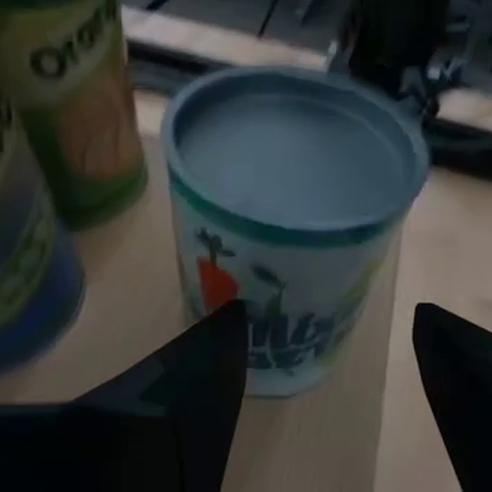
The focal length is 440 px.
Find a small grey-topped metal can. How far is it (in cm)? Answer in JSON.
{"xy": [298, 157], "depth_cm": 11.7}
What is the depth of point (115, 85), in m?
0.155
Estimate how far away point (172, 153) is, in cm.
10.1
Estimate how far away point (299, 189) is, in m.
0.111
